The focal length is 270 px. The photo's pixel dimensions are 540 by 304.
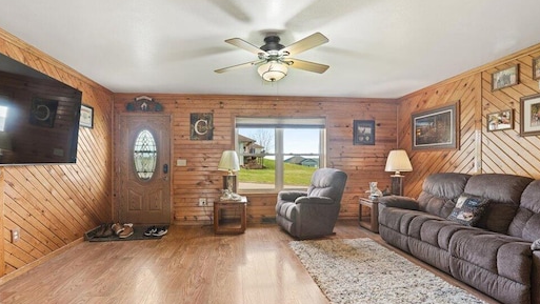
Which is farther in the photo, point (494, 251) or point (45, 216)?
point (45, 216)

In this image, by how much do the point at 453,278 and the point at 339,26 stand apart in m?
2.71

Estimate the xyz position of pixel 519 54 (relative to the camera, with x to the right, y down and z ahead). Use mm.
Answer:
(2809, -1108, 3283)

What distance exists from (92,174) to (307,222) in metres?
3.43

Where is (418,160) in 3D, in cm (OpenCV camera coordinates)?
(263, 15, 504)

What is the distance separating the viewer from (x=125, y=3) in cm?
204

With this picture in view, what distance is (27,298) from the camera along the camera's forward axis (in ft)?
7.25

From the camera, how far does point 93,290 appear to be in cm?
238

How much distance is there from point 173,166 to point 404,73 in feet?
13.4

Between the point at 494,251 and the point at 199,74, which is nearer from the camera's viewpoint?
the point at 494,251

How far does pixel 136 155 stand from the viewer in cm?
483

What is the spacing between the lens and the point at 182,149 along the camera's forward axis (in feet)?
16.3

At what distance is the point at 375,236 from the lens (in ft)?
14.3

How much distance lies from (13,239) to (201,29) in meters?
2.82

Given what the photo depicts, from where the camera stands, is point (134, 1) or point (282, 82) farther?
point (282, 82)

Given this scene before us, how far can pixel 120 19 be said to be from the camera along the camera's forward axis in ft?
7.42

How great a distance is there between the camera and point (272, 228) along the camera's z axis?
184 inches

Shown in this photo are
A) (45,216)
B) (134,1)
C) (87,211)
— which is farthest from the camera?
(87,211)

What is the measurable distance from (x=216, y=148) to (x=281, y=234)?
1963 mm

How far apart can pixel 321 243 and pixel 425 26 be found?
2.81m

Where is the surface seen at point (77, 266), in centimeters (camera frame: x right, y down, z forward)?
(-217, 129, 290)

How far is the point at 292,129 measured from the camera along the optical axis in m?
5.40

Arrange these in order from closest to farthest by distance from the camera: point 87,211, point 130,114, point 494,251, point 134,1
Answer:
point 134,1, point 494,251, point 87,211, point 130,114
